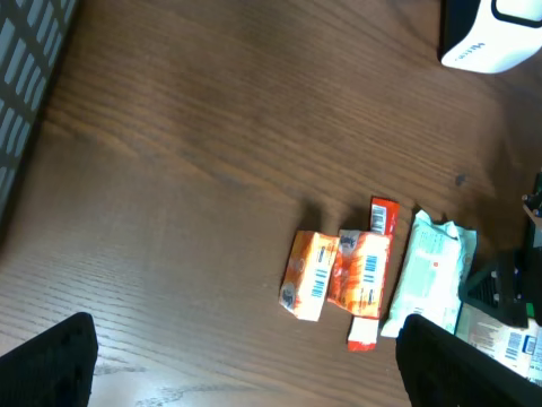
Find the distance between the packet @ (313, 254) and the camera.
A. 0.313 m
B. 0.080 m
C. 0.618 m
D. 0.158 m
A.
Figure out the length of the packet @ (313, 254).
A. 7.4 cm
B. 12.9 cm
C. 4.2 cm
A.
